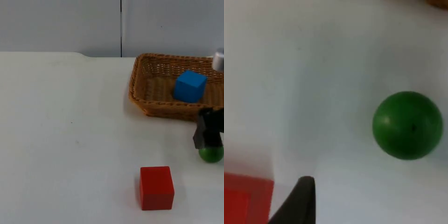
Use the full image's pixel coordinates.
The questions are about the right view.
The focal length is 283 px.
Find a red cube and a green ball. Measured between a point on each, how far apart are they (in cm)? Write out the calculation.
Red cube: at (225, 198), depth ≈ 17.2 cm
Green ball: at (408, 125), depth ≈ 17.7 cm
Gap across the image ≈ 11.9 cm
Depth gap = 17.7 - 17.2 = 0.5 cm
Total distance = √(gap across the image² + depth gap²) = √(11.9² + 0.5²) = 11.9 cm
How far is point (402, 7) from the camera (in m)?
0.222
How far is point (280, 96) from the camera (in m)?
0.222
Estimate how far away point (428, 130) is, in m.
0.178
